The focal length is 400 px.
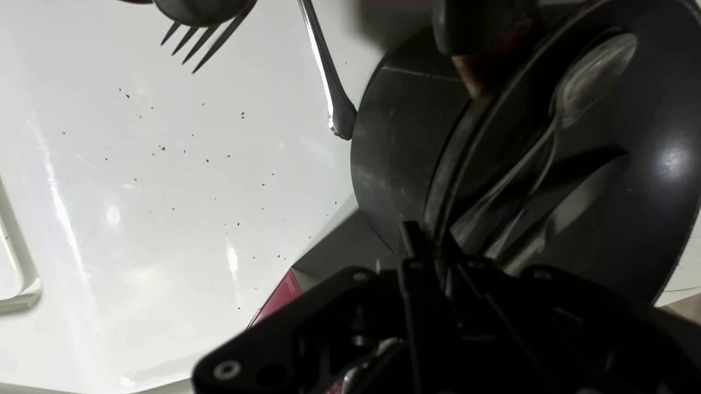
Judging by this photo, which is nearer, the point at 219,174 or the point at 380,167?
the point at 380,167

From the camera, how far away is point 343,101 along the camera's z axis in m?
0.266

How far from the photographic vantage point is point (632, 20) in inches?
6.74

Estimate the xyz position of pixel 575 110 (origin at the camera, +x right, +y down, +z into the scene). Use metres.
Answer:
(0.104, -0.042, 0.187)

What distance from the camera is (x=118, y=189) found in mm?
240

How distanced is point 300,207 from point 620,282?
21.2 centimetres

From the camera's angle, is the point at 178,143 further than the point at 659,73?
Yes

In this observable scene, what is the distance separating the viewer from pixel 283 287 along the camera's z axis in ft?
0.963

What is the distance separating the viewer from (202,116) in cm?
23.9

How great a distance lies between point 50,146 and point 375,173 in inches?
7.06

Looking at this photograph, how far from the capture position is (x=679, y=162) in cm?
22.6

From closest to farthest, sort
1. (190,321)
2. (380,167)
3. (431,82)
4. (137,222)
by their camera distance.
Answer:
1. (431,82)
2. (380,167)
3. (137,222)
4. (190,321)

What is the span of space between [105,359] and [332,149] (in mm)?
216

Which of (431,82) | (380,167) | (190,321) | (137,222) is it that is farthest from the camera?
(190,321)

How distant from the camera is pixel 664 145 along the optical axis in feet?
0.734

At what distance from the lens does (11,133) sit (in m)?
0.213

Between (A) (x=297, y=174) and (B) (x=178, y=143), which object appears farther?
(A) (x=297, y=174)

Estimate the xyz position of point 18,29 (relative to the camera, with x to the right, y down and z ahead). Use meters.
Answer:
(-0.163, -0.083, 0.196)

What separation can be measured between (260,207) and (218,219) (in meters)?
0.029

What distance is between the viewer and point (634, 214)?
0.796ft

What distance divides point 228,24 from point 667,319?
0.759ft

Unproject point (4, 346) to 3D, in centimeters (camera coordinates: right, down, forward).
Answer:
(-22.6, 9.5, 26.1)

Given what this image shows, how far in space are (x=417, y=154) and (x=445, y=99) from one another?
2.8 centimetres
